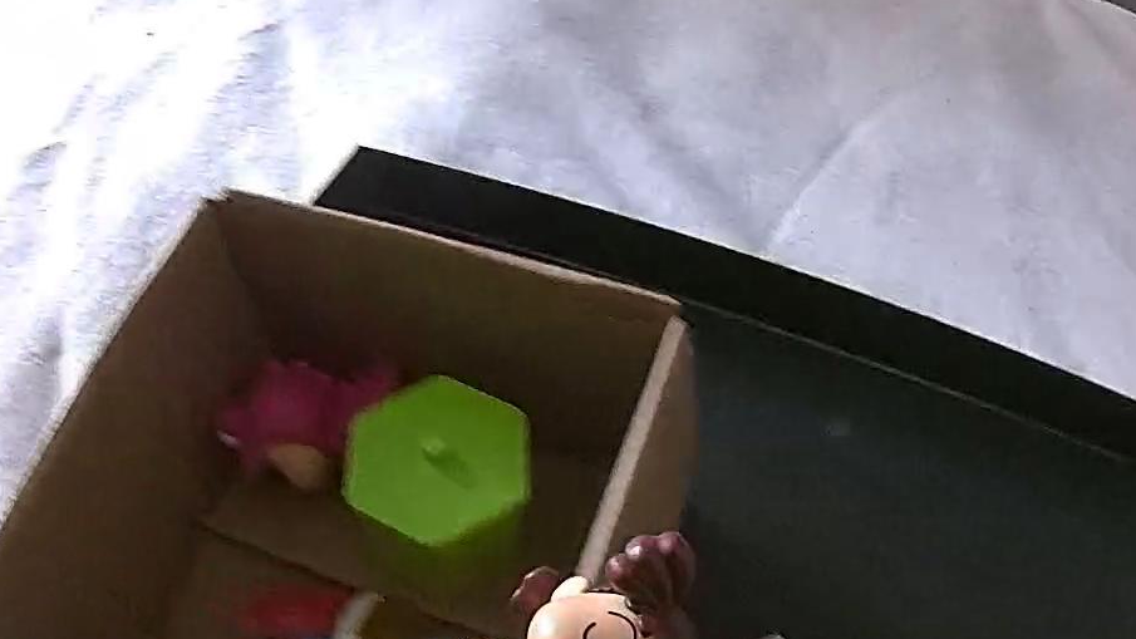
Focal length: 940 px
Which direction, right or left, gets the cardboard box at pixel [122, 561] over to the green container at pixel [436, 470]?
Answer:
right
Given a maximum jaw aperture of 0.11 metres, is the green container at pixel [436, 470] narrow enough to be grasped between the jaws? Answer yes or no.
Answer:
yes
